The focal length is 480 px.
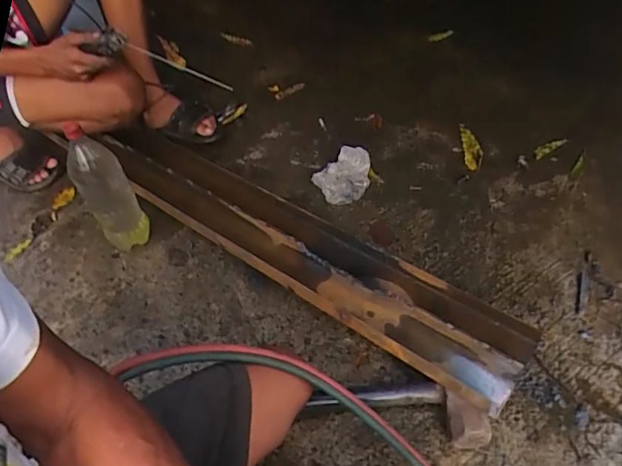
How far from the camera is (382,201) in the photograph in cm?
103.9

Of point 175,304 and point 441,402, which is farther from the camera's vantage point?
point 175,304

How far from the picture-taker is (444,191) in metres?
1.021

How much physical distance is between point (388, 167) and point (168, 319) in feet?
1.888

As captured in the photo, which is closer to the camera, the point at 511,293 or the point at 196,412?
the point at 196,412

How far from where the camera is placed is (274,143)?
1.159 metres

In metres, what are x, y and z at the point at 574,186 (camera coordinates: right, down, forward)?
(0.561, -0.098, 1.002)

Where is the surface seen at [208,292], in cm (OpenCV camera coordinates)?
(-19.6, 11.4, 92.6)

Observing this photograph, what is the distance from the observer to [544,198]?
3.272 ft

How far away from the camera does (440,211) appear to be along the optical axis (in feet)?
3.298

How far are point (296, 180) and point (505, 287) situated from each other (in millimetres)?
485

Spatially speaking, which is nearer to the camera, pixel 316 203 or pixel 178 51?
pixel 316 203

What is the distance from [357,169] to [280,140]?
0.722 feet

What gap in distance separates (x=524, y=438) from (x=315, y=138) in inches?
30.69

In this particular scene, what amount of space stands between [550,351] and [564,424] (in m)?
0.120

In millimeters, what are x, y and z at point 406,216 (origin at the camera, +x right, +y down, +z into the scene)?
(201, -34, 1000)

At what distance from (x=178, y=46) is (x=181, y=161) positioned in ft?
1.743

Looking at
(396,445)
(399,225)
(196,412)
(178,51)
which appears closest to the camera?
(196,412)

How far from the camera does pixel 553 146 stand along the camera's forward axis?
1065 millimetres

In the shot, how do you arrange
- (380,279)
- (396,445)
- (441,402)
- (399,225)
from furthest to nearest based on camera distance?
(399,225), (380,279), (441,402), (396,445)

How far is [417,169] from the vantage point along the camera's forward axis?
3.518 ft

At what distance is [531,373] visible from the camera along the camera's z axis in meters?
0.756

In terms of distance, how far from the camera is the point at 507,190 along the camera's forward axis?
1014 mm
